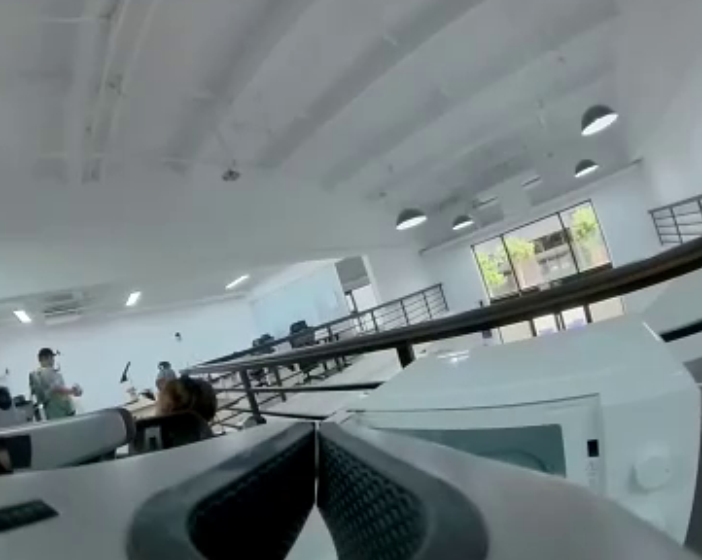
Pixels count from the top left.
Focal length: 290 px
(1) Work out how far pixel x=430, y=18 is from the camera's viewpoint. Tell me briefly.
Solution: Roughly 2.62 meters from the viewpoint.
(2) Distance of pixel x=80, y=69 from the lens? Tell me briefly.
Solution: I'd estimate 1.55 meters.
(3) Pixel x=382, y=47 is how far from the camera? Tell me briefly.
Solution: Looks like 2.94 meters.
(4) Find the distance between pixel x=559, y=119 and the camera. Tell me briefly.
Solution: I'd say 4.86 meters.
